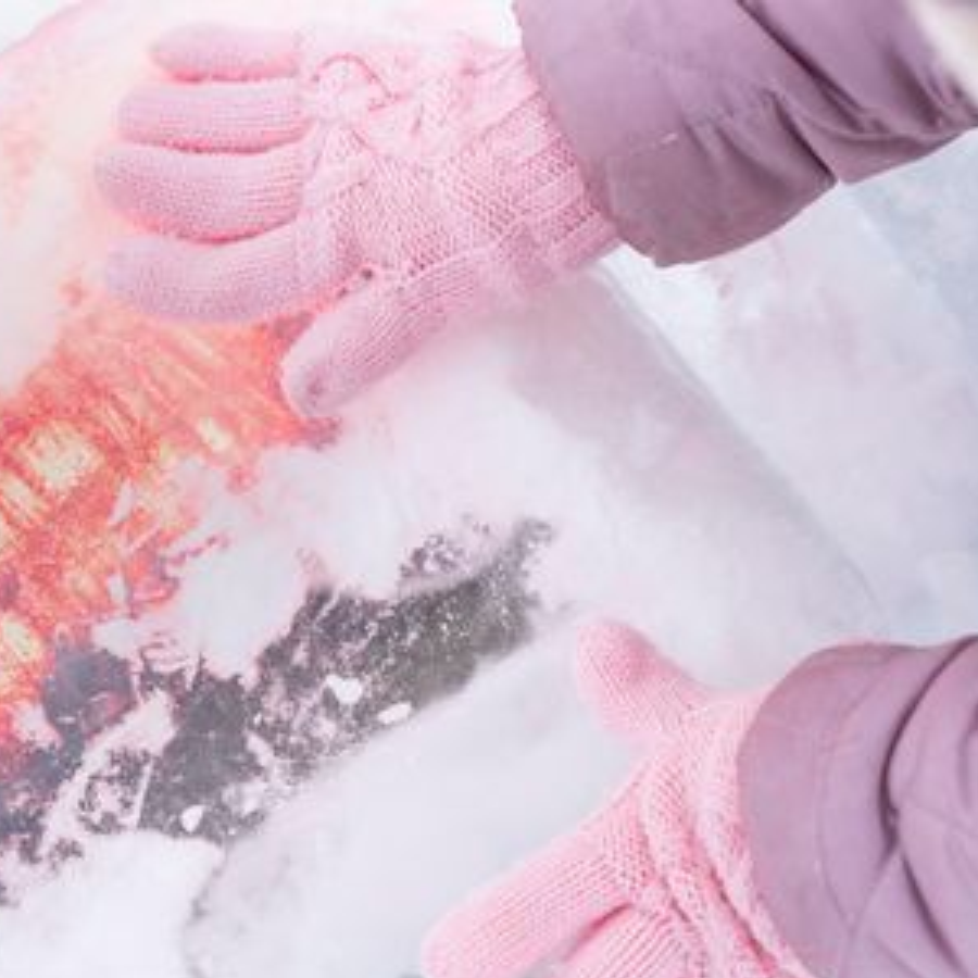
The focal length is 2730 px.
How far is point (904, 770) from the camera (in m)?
0.866
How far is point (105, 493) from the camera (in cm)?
99.5
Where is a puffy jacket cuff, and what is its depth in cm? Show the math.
Position in the image: (819, 803)
Opposite edges: (810, 969), (829, 650)
Apparent span = √((829 - 810)² + (969 - 650)²) = 320 px
Physical span ≈ 10.4 cm
Distance from the camera = focal length · physical span / apparent span = 2730 · 10.4 / 320 = 88.7 cm
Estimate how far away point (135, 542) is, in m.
0.992
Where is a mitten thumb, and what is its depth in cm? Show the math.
Position in the image: (634, 682)
Opposite edges: (578, 640), (682, 722)
Apparent span = √((682 - 578)² + (722 - 640)²) = 132 px
Physical span ≈ 4.7 cm
Distance from the camera = focal length · physical span / apparent span = 2730 · 4.7 / 132 = 97.2 cm
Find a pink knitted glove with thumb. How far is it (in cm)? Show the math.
Position in the image: (340, 190)
Opposite edges: (99, 184), (607, 223)
Apparent span = √((607 - 99)² + (223 - 184)²) = 509 px
Physical span ≈ 18.6 cm
Distance from the camera = focal length · physical span / apparent span = 2730 · 18.6 / 509 = 99.8 cm
